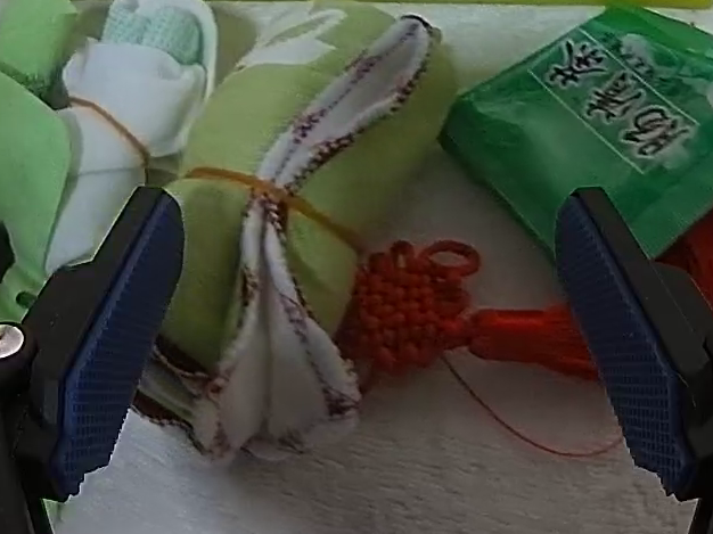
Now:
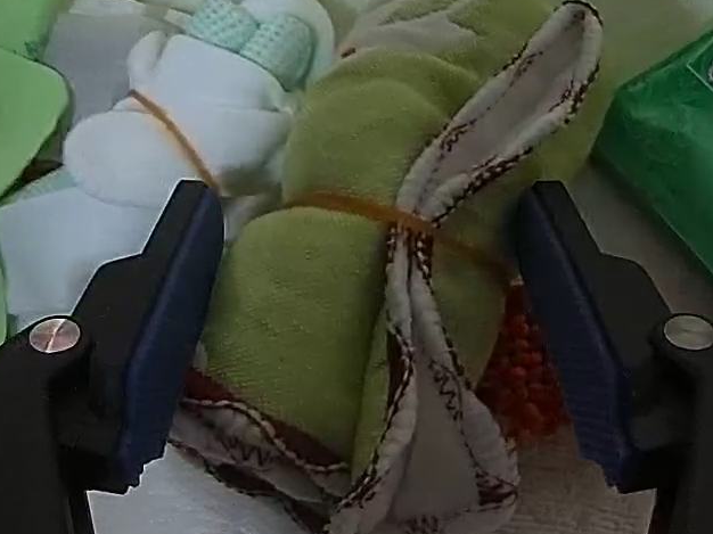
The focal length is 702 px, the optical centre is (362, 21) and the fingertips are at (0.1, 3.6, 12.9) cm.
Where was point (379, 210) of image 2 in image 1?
[244, 180]
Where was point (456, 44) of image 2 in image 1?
[317, 55]
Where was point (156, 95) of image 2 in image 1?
[89, 96]
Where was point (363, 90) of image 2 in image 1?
[243, 92]
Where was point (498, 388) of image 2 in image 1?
[359, 334]
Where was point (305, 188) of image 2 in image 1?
[194, 165]
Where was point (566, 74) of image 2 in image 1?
[400, 73]
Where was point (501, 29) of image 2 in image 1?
[355, 41]
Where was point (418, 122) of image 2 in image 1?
[279, 113]
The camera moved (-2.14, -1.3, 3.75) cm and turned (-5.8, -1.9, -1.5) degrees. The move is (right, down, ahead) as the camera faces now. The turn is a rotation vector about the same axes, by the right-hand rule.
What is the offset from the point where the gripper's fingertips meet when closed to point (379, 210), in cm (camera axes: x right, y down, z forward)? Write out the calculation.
In image 1: (244, 180)
Lens distortion: small
Without the rotation = (244, 180) rotated by (5.8, 1.9, 1.5) degrees = (267, 103)
Parallax in x = 267 − 379 = -112 px
Pixels from centre = 267 − 362 = -95 px
Depth = (focal length × move right − pixels from centre × move ahead) ÷ parallax = (702 × (-2.14) − (-95) × 3.75) ÷ (-112) = (-1502.28 − (-356.25)) ÷ (-112) = -1146.03 ÷ (-112) = 10.2 cm
Right of the camera = (x − centre x) × depth ÷ focal length = (379 − 362) × 10.2 ÷ 702 = 0.2 cm
Down from the camera = (y − centre y) × depth ÷ focal length = (210 − 21) × 10.2 ÷ 702 = 2.7 cm
From the fingertips = (right, down, depth) − fingertips = (0.2, 2.7, 10.2) − (0.1, 3.6, 12.9) = (0.1, -0.9, -2.7) cm
If I closed now, would that point be between the fingertips? maybe
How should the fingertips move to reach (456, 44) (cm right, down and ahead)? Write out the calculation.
In image 1: (317, 55)
Lens distortion: small
Without the rotation = (317, 55) rotated by (5.8, 1.9, 1.5) degrees = (340, -17)
Parallax in x = 340 − 456 = -116 px
Pixels from centre = 340 − 362 = -22 px
Depth = (focal length × move right − pixels from centre × move ahead) ÷ parallax = (702 × (-2.14) − (-22) × 3.75) ÷ (-116) = (-1502.28 − (-82.5)) ÷ (-116) = -1419.78 ÷ (-116) = 12.2 cm
Right of the camera = (x − centre x) × depth ÷ focal length = (456 − 362) × 12.2 ÷ 702 = 1.6 cm
Down from the camera = (y − centre y) × depth ÷ focal length = (44 − 21) × 12.2 ÷ 702 = 0.4 cm
From the fingertips = (right, down, depth) − fingertips = (1.6, 0.4, 12.2) − (0.1, 3.6, 12.9) = (1.5, -3.2, -0.7) cm
If I closed now, would that point be between the fingertips? no
